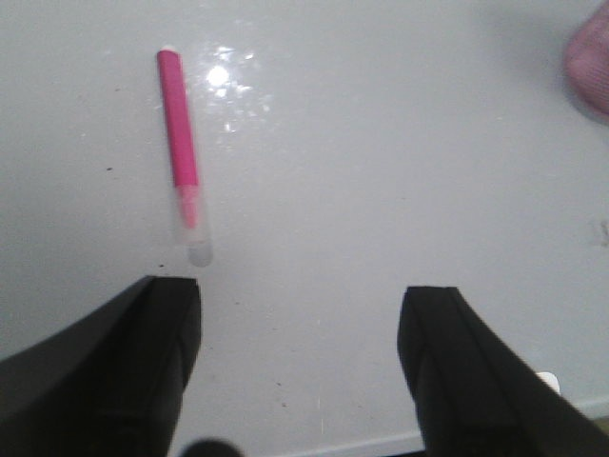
the spot at column 261, row 332 z-depth = 27.8 cm
the spot at column 489, row 338 distance from viewpoint = 9.1 cm
the spot at column 297, row 285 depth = 28.4 cm
measured depth of the spot at column 252, row 319 = 27.9 cm
the spot at column 466, row 87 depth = 31.8 cm
camera depth of the spot at column 291, row 369 = 27.3 cm
distance between the spot at column 489, row 338 and the spot at column 261, row 332 = 20.3 cm
est. distance the spot at column 291, row 369 to the spot at column 252, row 319 = 3.7 cm
